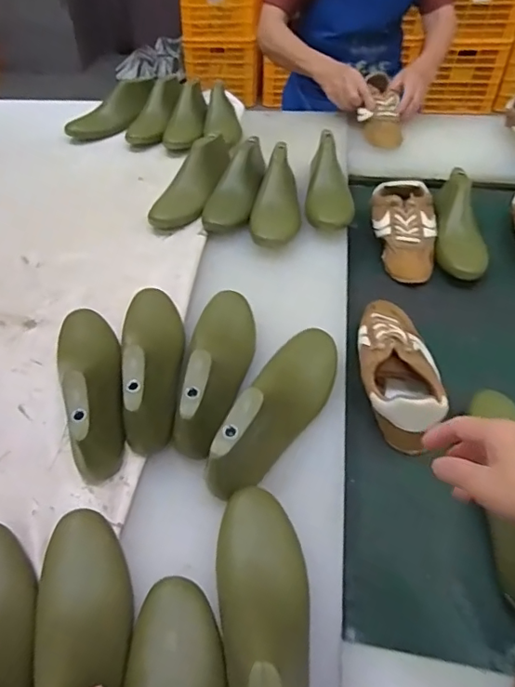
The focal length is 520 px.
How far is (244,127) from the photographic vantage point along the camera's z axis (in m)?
1.136

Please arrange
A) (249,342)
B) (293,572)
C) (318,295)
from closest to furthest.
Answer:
(293,572) < (249,342) < (318,295)

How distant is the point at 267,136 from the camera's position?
1123 millimetres

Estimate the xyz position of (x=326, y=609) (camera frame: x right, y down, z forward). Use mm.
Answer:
(60, 240, 502)

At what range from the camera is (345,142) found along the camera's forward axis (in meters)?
1.129

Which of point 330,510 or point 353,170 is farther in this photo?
point 353,170

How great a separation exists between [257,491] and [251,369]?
184mm

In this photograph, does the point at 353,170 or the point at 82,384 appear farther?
the point at 353,170

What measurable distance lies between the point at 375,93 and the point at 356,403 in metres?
0.752

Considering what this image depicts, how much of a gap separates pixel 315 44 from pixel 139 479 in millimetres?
1220

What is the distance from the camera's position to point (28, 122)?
119.3cm

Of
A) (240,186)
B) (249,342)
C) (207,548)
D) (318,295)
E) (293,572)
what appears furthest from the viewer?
(240,186)

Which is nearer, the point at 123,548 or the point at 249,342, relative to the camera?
the point at 123,548

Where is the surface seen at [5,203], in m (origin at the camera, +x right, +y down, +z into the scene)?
(-0.641, -0.358, 1.246)

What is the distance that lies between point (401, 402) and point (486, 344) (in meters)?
0.224

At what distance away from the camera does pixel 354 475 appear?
651mm

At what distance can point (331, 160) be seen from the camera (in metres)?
0.930

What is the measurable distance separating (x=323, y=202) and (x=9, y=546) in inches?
26.97

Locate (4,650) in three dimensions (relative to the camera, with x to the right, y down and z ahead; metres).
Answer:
(-0.205, 0.244, 0.416)

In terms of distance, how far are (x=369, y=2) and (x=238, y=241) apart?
0.833 meters

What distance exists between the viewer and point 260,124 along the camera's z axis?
3.825 feet

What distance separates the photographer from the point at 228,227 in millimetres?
871

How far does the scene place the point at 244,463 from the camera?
1.796 feet
